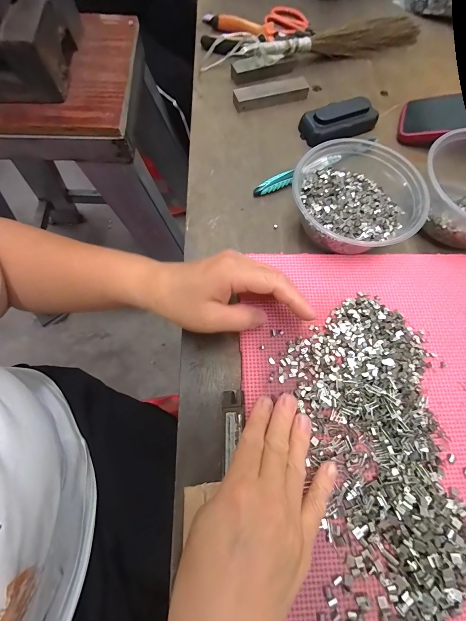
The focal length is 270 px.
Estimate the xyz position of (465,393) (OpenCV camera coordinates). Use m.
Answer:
(0.218, 0.077, 0.253)

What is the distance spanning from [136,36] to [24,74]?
0.244m

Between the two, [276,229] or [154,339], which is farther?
[154,339]

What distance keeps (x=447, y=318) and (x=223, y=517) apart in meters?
0.278

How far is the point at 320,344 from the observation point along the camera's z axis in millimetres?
260

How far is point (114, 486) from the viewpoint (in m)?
0.354

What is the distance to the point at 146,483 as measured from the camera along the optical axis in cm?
36.1

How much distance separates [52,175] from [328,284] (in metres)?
1.043

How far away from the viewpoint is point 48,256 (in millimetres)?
254

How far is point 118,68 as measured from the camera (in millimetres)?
473

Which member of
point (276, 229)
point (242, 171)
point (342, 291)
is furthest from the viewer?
point (242, 171)

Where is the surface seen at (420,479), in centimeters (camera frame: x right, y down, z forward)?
(15.2, 13.7, 21.9)

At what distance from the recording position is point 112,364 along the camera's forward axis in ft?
3.140

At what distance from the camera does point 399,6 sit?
494 mm

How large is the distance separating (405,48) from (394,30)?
0.040m

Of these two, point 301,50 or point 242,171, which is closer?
point 242,171

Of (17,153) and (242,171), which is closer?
(242,171)

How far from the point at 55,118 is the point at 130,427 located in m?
0.491

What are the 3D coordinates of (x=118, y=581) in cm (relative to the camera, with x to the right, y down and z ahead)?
(-12.8, 30.3, 30.2)

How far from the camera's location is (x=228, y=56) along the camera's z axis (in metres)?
0.402

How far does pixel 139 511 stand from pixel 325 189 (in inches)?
17.49

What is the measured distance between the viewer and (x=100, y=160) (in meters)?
0.472

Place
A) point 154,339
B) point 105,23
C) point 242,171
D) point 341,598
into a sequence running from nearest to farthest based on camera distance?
1. point 341,598
2. point 242,171
3. point 105,23
4. point 154,339
